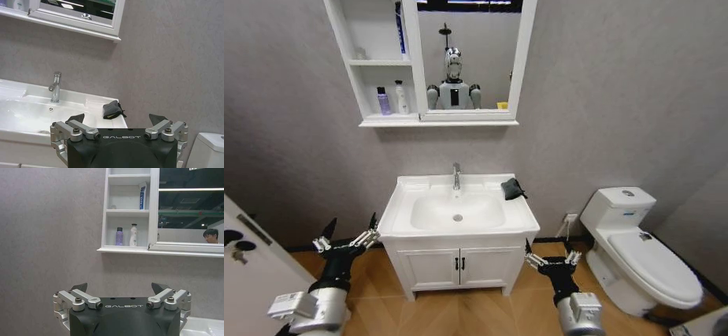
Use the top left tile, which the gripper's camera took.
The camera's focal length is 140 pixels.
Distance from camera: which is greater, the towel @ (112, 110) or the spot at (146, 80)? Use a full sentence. Comparing the spot at (146, 80) and the towel @ (112, 110), the more distant object is the spot at (146, 80).
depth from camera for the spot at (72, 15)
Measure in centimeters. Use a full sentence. The camera sees the spot at (72, 15) at a depth of 73.6 centimeters.
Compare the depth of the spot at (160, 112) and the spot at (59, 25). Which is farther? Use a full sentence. Comparing how far the spot at (160, 112) and the spot at (59, 25) are from the camera, the farther is the spot at (160, 112).
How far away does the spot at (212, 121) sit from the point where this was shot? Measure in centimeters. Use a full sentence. The distance from the camera to the spot at (212, 121) is 103.6 centimeters.
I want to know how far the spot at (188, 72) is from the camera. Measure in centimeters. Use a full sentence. The spot at (188, 72) appears at a camera distance of 93.5 centimeters.
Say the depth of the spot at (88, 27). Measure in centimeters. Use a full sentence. The distance from the camera to the spot at (88, 27) comes out to 72.2 centimeters.
